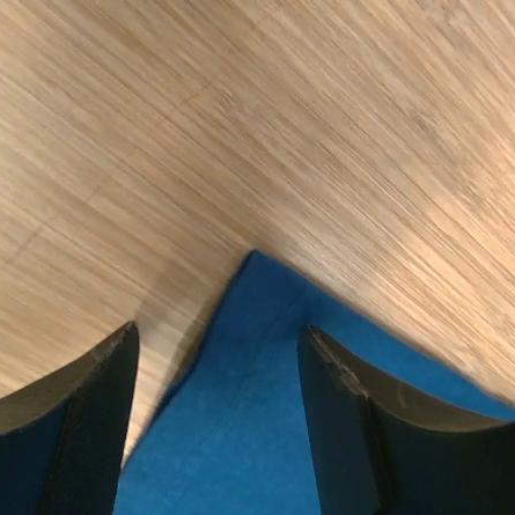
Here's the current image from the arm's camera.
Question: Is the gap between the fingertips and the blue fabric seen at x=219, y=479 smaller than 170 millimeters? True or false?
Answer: true

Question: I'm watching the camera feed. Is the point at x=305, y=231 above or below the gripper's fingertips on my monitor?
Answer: above

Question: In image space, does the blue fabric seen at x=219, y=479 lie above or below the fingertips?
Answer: below

